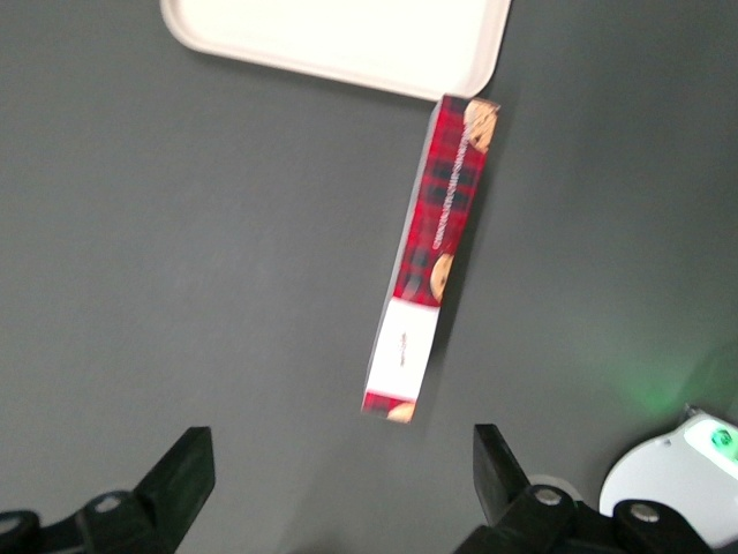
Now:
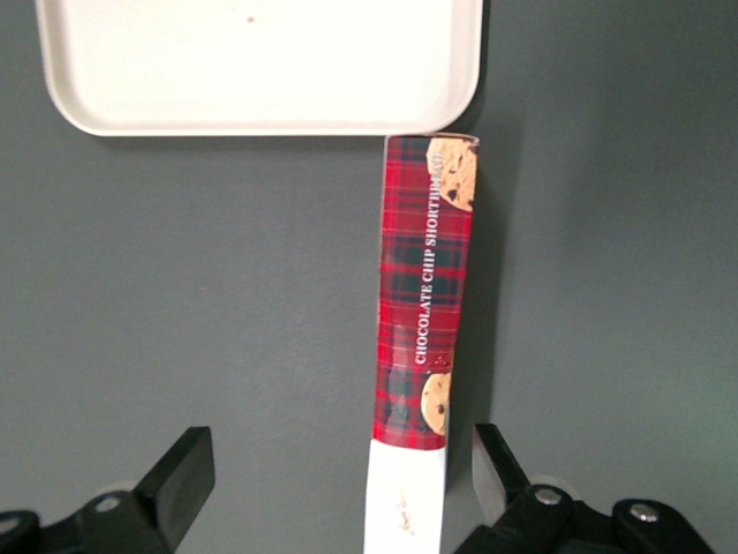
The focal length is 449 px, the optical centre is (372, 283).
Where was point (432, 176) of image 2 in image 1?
[466, 125]
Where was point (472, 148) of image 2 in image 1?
[495, 111]
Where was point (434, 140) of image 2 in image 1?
[472, 101]
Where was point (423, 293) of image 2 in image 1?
[446, 201]
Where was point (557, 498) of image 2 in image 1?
on the gripper
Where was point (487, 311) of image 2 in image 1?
[467, 237]
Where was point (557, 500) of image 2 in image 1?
on the gripper
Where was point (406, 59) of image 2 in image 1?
[445, 45]
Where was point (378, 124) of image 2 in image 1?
[416, 87]
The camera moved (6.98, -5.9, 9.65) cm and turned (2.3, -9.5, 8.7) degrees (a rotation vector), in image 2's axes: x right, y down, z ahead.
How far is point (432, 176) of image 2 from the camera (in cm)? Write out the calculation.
Match in image 1: (466, 125)
Lens distortion: small
Without the rotation = (466, 125) rotated by (-2.3, 9.5, -8.7) degrees = (520, 120)
Parallax in x = 520 − 432 = 88 px
Pixels from centre = 520 − 372 = 148 px
Depth = (focal length × move right − pixels from centre × move ahead) / parallax = (449 × 6.98 − 148 × 9.65) / 88 = (3134.02 − 1428.2) / 88 = 1705.82 / 88 = 19.4 cm
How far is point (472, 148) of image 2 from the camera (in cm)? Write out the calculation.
Match in image 1: (495, 111)
Lens distortion: small
Without the rotation = (495, 111) rotated by (-2.3, 9.5, -8.7) degrees = (549, 99)
Parallax in x = 549 − 472 = 77 px
Pixels from centre = 549 − 372 = 177 px
Depth = (focal length × move right − pixels from centre × move ahead) / parallax = (449 × 6.98 − 177 × 9.65) / 77 = (3134.02 − 1708.05) / 77 = 1425.97 / 77 = 18.5 cm
